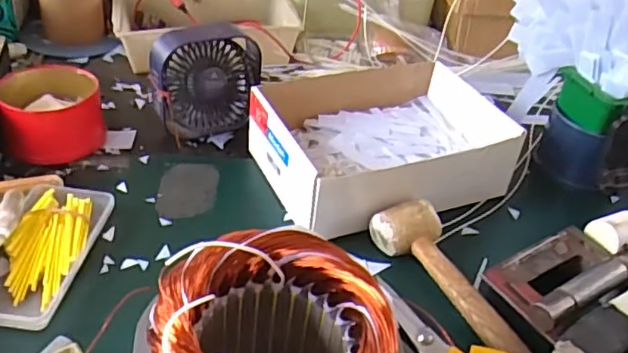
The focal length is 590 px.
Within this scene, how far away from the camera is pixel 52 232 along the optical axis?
52.3 centimetres

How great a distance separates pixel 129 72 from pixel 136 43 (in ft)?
0.172

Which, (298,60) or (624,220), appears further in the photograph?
(298,60)

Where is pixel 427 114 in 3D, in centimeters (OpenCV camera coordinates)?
(13.6, -7.5, 70.9)

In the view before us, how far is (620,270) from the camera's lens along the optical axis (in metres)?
0.495

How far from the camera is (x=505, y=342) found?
0.465 meters

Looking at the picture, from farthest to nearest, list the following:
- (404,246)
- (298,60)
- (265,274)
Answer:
(298,60), (404,246), (265,274)

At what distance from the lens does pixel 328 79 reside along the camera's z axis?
68.0 cm

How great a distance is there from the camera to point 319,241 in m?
0.351

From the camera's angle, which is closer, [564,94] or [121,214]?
[121,214]

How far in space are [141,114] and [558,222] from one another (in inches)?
19.52

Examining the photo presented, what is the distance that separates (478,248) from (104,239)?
1.166 feet

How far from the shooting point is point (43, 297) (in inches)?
18.83

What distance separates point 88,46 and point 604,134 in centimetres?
68.1

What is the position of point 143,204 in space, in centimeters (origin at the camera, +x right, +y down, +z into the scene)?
(-16.9, 2.8, 58.9)

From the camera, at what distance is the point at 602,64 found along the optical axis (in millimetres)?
602

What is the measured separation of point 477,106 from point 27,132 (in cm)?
48.0

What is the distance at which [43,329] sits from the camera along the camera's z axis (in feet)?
1.510

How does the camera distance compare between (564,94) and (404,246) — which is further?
(564,94)

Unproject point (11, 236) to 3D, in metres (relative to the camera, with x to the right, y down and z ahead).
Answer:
(-0.261, 0.052, 0.513)

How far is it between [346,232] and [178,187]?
182 millimetres

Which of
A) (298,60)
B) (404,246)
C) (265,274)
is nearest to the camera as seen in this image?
(265,274)

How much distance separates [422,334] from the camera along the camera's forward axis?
469mm
